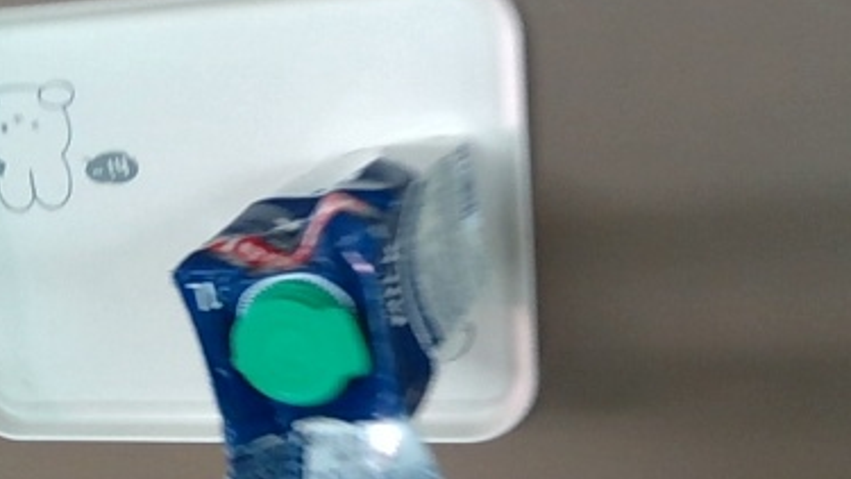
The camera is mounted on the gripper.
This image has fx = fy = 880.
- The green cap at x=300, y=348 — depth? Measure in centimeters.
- 25.8cm
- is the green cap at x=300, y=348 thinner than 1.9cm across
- No
